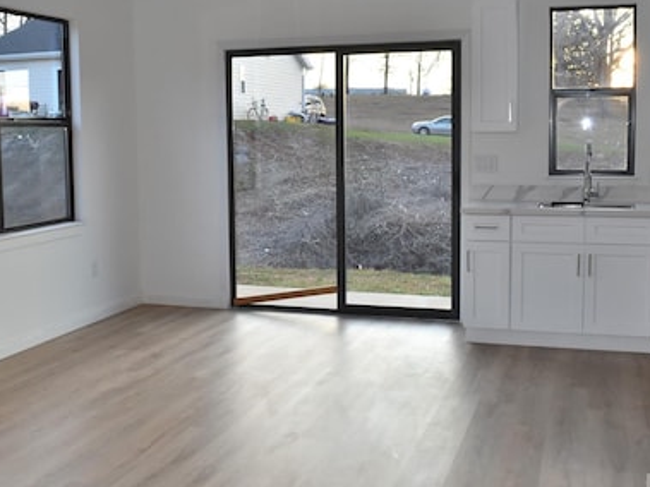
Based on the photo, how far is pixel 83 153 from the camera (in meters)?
6.31

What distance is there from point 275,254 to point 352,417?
2.71 metres

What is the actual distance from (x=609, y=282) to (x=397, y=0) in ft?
7.95

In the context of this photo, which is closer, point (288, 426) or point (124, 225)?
point (288, 426)

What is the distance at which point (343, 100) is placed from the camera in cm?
654

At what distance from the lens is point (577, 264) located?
568 centimetres

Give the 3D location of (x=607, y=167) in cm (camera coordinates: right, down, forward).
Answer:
(192, -52, 612)

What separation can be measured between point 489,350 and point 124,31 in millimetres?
3659

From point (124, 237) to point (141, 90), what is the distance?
3.91 ft

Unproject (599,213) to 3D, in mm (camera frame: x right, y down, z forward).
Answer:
(1699, -189, 5603)

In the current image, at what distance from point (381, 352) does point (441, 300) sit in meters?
1.06

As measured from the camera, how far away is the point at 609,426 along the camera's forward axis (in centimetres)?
428

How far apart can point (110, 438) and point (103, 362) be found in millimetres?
1352

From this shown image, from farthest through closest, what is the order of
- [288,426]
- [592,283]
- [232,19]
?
1. [232,19]
2. [592,283]
3. [288,426]

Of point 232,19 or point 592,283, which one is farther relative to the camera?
point 232,19

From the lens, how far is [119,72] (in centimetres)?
673

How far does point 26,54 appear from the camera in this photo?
5.73m

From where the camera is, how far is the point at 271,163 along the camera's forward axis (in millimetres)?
6808

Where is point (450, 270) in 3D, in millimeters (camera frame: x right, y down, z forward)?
(898, 189, 6458)

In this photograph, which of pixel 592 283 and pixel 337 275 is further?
pixel 337 275

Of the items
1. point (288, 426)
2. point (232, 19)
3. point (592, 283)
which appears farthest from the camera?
point (232, 19)

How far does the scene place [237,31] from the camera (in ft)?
21.9

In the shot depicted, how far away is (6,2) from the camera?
5390 mm
